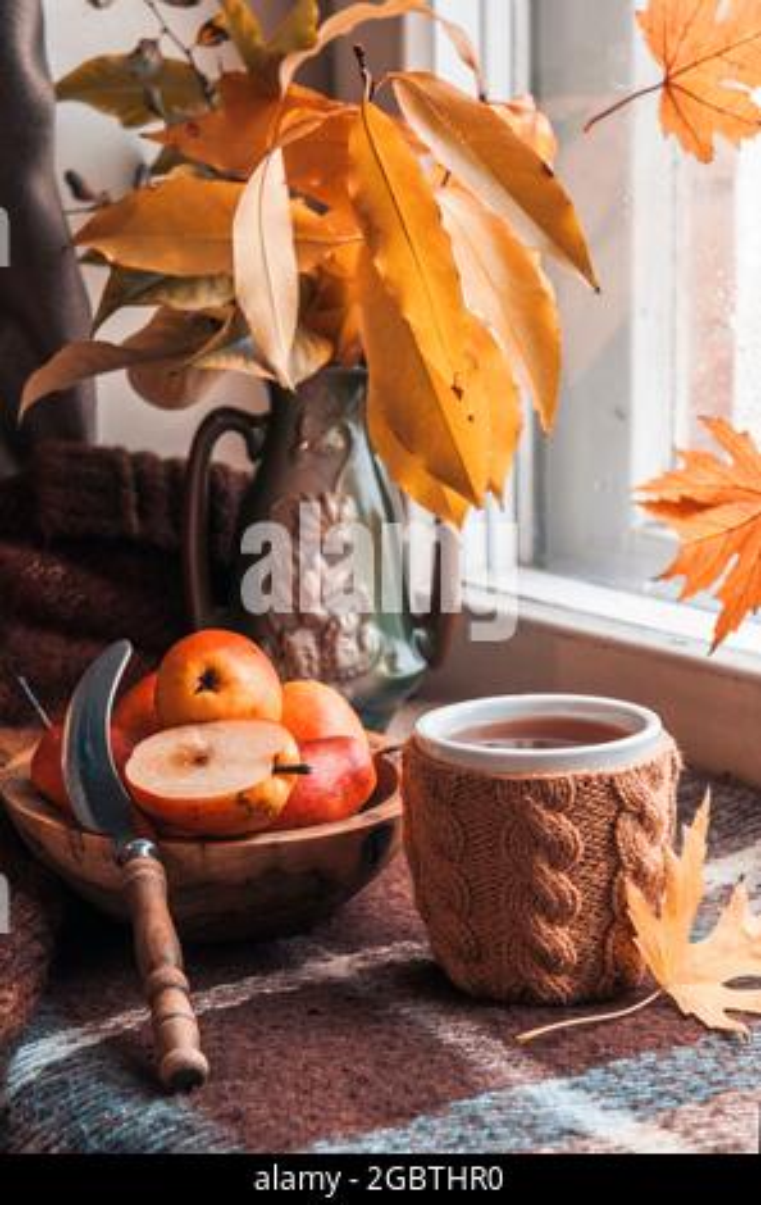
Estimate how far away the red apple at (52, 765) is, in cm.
113.2
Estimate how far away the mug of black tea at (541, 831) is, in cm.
104.3
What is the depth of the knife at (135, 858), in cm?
106.9
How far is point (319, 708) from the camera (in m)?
1.158
